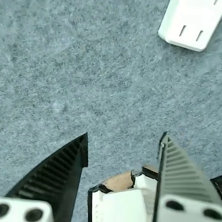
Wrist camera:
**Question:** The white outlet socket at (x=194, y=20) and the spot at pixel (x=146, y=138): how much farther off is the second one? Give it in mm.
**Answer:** about 75 mm

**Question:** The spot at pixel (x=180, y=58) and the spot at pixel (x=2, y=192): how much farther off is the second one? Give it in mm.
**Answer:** about 73 mm

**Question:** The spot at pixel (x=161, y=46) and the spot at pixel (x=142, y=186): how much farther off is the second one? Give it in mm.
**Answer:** about 66 mm

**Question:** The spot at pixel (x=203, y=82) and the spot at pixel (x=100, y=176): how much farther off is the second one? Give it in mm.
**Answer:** about 55 mm

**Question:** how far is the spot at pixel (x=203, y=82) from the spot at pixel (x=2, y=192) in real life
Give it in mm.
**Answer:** about 242 mm

